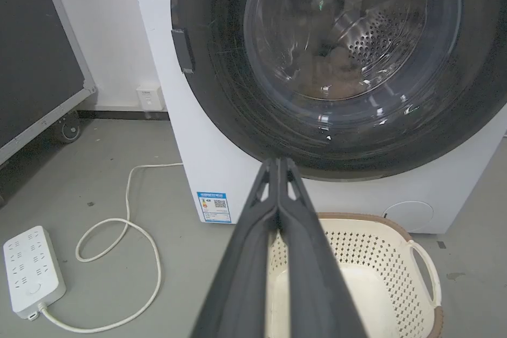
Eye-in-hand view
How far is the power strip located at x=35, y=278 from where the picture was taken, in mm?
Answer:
564 millimeters.
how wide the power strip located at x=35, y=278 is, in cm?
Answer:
11.2 centimeters.
